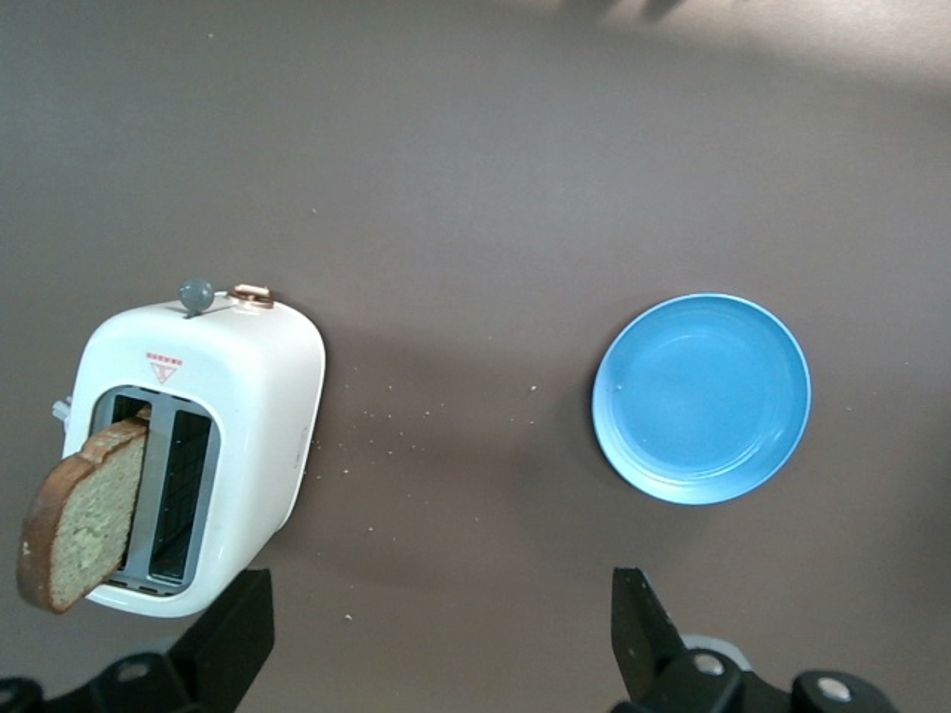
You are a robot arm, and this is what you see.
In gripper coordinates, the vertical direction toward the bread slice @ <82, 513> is down.
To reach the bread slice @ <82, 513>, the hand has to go left.
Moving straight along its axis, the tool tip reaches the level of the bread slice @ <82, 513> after 0.175 meters.
